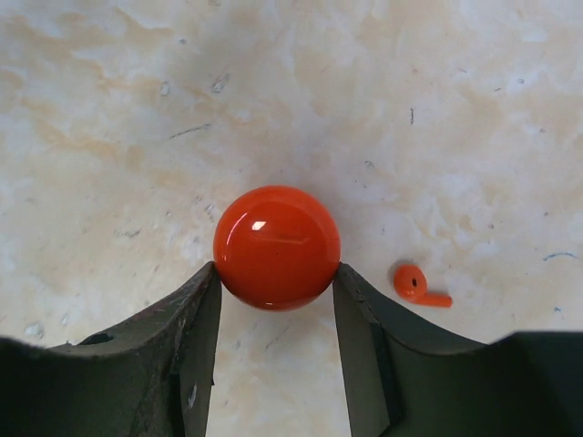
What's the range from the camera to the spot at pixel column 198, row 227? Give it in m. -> 0.168 meters.
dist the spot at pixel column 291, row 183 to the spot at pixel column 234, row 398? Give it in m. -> 0.109 meters.
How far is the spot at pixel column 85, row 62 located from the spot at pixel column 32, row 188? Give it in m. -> 0.063 meters.
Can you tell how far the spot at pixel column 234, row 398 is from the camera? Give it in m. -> 0.175 meters.
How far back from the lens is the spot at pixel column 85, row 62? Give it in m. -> 0.159 meters.
